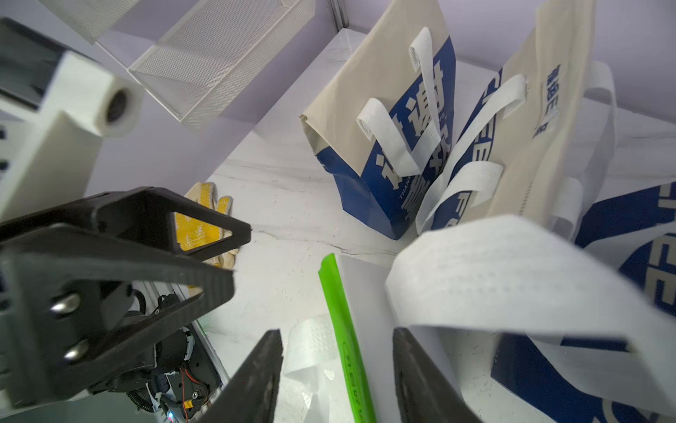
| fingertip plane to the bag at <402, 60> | 21.4 cm |
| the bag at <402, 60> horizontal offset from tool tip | 6.7 cm to the right |
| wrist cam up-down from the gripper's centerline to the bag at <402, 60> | 10.4 cm up |
